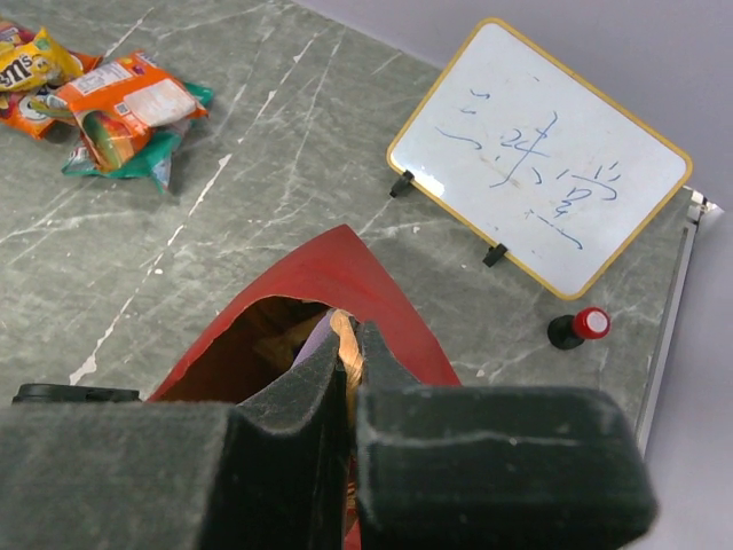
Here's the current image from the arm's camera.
After exchanging the two side halves of this picture, would the right half contain the orange packet near (128, 97)? yes
Is the left half of the image free of the orange packet near (128, 97)? no
